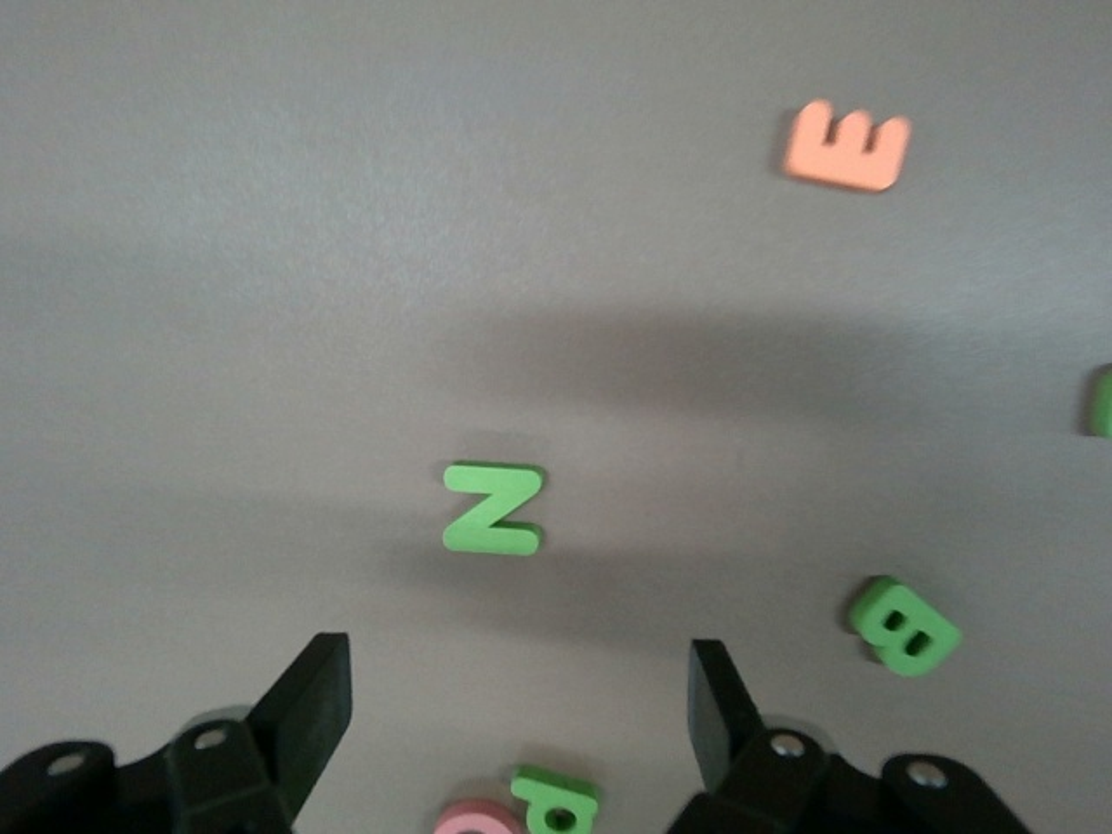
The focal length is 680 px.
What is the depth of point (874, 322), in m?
0.213
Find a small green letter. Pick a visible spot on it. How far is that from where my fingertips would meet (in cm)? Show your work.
Where the fingertips would meet: at (519, 679), depth ≈ 16.4 cm
Small green letter: at (480, 530), depth ≈ 22.3 cm
Ahead = object depth - fingertip depth = 22.3 - 16.4 = 5.9 cm
Right of the fingertips ≈ -1.6 cm
Down from the fingertips ≈ -2.7 cm
Total distance = sqrt(ahead^2 + right^2 + down^2) = sqrt(5.9^2 + (-1.6)^2 + (-2.7)^2) = 6.7 cm
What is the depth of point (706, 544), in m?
0.228
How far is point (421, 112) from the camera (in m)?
0.204
